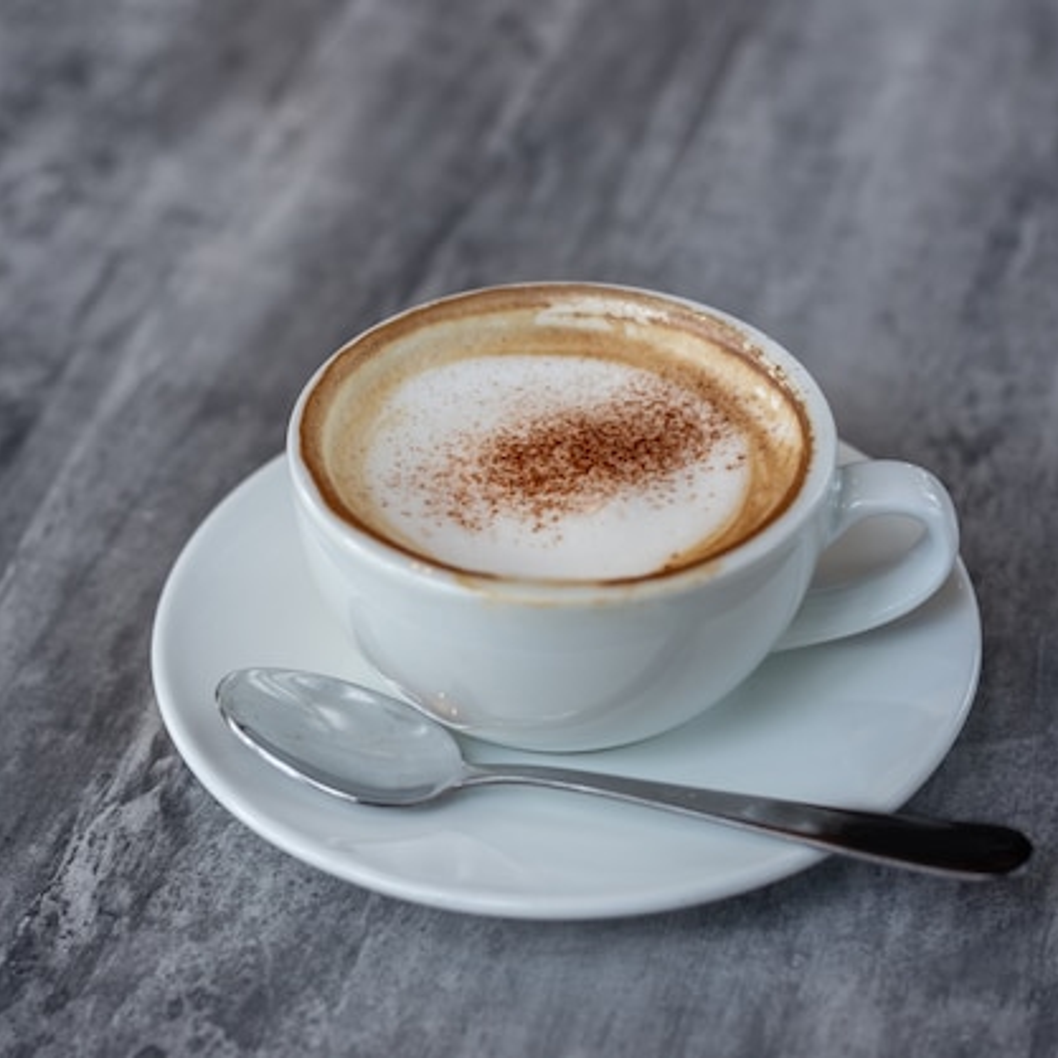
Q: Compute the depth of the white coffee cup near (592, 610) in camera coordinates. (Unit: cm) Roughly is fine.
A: 44 cm
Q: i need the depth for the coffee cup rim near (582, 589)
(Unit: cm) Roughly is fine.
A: 44 cm
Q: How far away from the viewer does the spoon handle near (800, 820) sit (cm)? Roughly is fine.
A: 44 cm
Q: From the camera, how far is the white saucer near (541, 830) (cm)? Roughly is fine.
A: 45 cm
